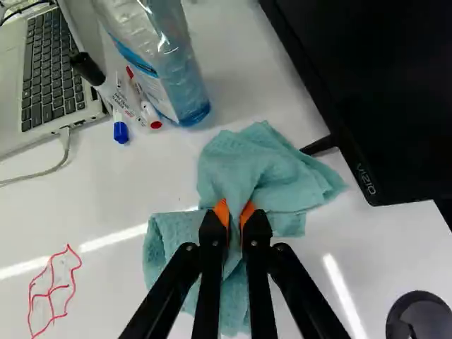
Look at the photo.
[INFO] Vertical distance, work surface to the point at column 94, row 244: 0.0 inches
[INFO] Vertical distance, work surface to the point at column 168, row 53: 4.3 inches
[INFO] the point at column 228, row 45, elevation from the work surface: 0.0 inches
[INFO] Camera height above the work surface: 8.5 inches
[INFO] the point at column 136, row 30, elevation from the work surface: 5.0 inches
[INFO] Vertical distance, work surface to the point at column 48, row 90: 0.6 inches
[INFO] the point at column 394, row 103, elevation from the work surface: 4.4 inches
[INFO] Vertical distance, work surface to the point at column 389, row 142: 3.6 inches
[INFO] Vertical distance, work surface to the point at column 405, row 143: 4.0 inches
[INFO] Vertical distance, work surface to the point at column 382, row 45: 5.0 inches
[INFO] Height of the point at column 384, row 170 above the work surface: 2.9 inches
